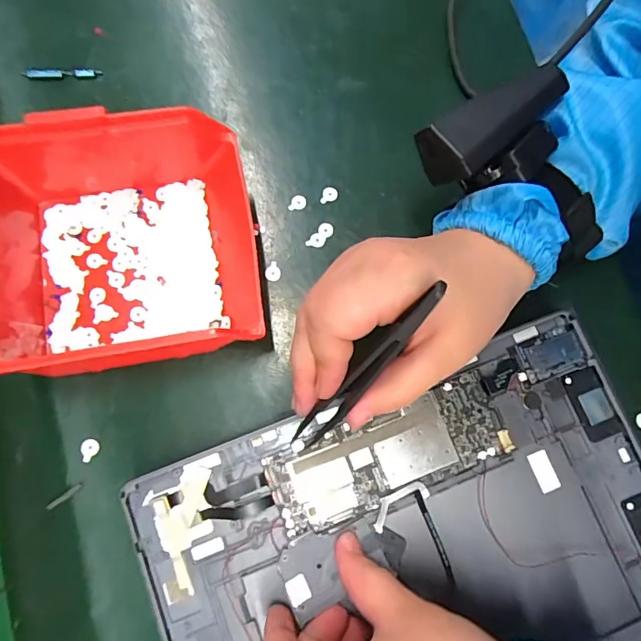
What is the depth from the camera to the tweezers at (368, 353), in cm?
20.0
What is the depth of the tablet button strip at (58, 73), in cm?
29.7
